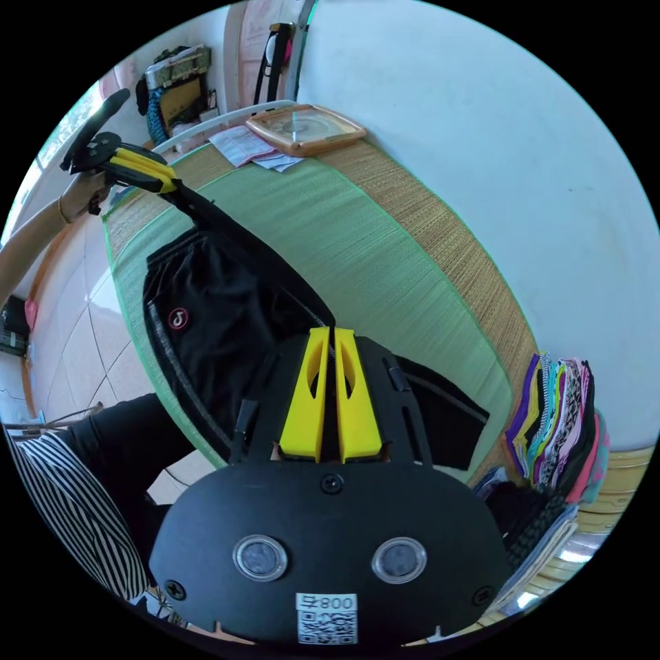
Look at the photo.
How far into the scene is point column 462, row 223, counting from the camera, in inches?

23.9 in

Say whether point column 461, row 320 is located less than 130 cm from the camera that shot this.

yep

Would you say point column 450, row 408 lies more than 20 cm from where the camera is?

yep

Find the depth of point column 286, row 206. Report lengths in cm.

49.9 cm

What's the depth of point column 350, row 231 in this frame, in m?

0.518 m

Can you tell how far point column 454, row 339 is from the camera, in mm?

521 mm

